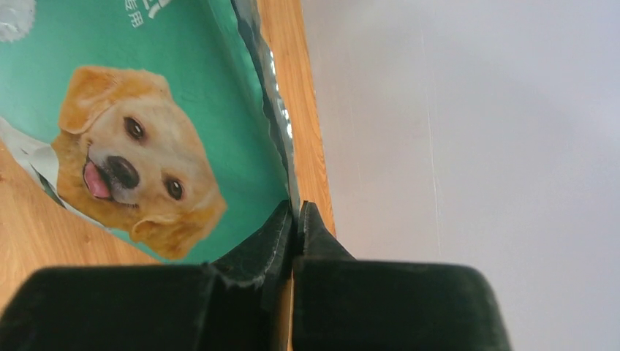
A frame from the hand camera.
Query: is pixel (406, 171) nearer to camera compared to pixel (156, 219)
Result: No.
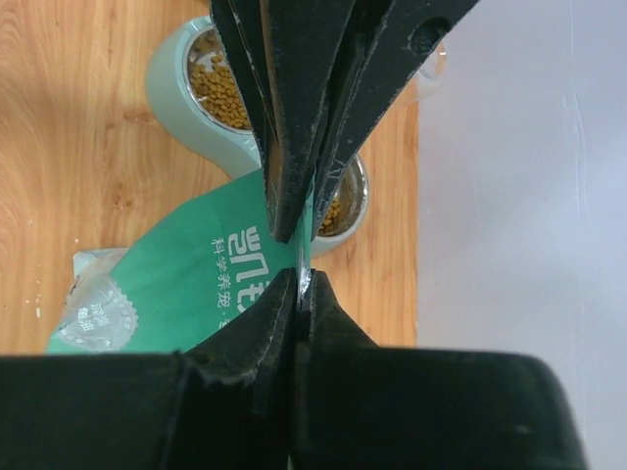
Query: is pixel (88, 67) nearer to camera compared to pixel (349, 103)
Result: No.
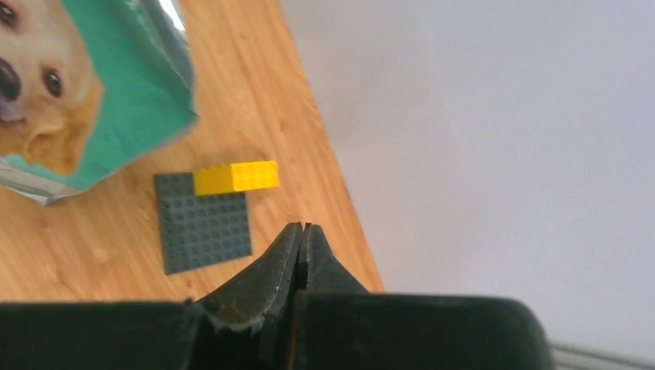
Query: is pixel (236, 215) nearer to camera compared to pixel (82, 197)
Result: No.
